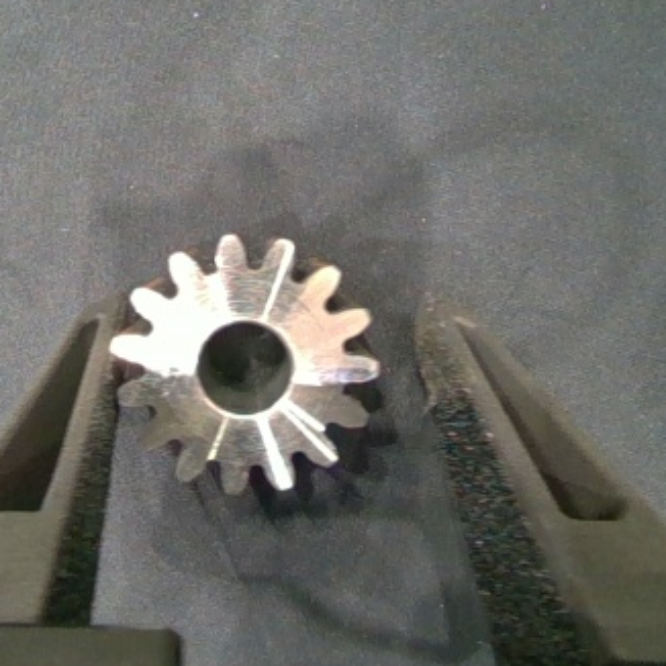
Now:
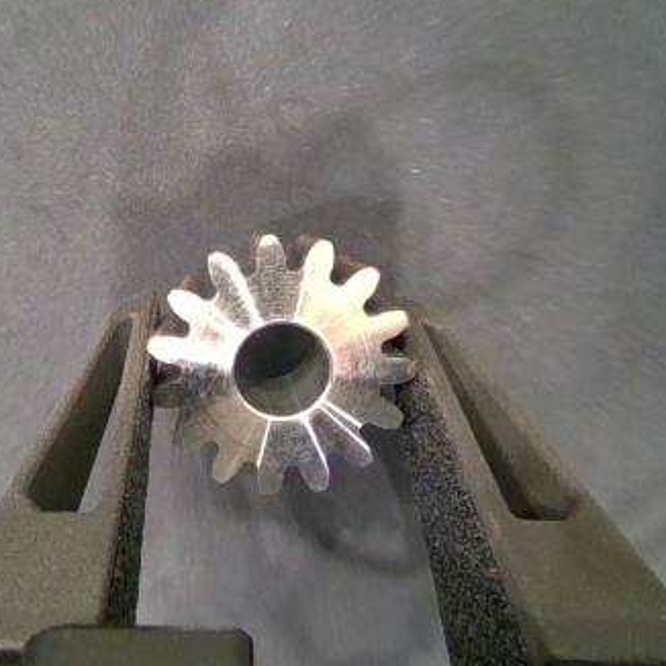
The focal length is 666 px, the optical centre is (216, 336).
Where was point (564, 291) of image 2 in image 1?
[592, 353]
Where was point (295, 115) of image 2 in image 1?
[286, 158]
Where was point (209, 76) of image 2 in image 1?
[189, 115]
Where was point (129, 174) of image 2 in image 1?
[101, 224]
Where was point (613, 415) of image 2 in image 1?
[649, 492]
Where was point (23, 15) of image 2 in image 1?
out of view
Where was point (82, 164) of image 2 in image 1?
[49, 213]
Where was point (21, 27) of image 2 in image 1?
out of view
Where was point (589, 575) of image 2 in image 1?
on the gripper
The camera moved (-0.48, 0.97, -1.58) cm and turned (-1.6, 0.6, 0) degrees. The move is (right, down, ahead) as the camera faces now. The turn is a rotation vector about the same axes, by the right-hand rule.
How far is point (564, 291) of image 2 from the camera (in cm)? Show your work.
Same point in image 1: (592, 353)
Lens distortion: small
Corrected for the turn = (592, 353) rotated by (1.6, -0.6, 0) degrees = (583, 334)
Parallax in y = 334 − 291 = 43 px
Pixels from centre = 334 − 336 = -2 px
Depth = (focal length × move down − pixels from centre × move ahead) ÷ parallax = (666 × 0.97 − (-2) × (-1.58)) ÷ 43 = (646.02 − 3.16) ÷ 43 = 642.86 ÷ 43 = 15.0 cm
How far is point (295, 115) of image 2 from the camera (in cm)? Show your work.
Same point in image 1: (286, 158)
Lens distortion: small
Corrected for the turn = (286, 158) rotated by (1.6, -0.6, 0) degrees = (279, 138)
Parallax in y = 138 − 115 = 23 px
Pixels from centre = 138 − 336 = -198 px
Depth = (focal length × move down − pixels from centre × move ahead) ÷ parallax = (666 × 0.97 − (-198) × (-1.58)) ÷ 23 = (646.02 − 312.84) ÷ 23 = 333.18 ÷ 23 = 14.5 cm
